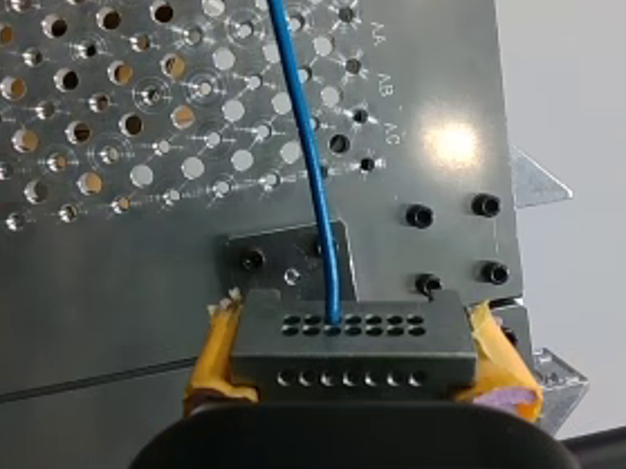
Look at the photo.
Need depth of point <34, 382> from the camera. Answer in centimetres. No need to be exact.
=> Roughly 28 cm.
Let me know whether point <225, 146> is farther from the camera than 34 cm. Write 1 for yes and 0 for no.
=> 0
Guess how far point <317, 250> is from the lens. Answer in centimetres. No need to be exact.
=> Roughly 28 cm.
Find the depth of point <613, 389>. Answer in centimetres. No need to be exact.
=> Roughly 35 cm.
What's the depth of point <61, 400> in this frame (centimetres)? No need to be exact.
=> Roughly 28 cm.
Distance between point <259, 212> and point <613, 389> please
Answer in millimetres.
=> Roughly 214 mm.
